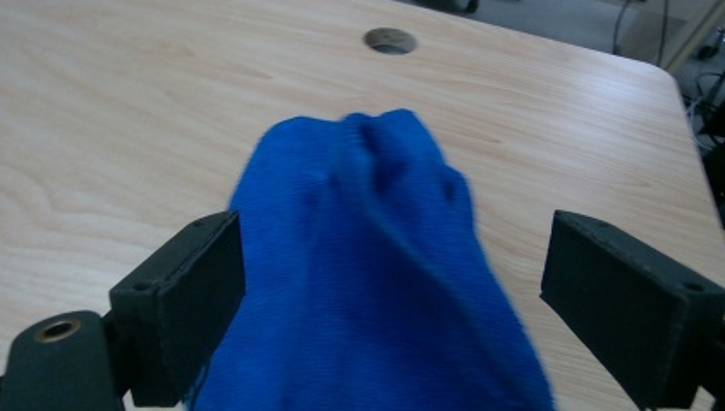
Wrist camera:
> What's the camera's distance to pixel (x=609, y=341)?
7.5 cm
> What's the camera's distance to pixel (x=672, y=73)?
120.4 cm
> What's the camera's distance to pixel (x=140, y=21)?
32.7 cm
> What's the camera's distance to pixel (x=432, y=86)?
29.5 cm
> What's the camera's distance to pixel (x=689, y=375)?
6.2 cm
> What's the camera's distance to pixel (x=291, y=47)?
31.8 cm
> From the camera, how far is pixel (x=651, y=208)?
23.0 cm
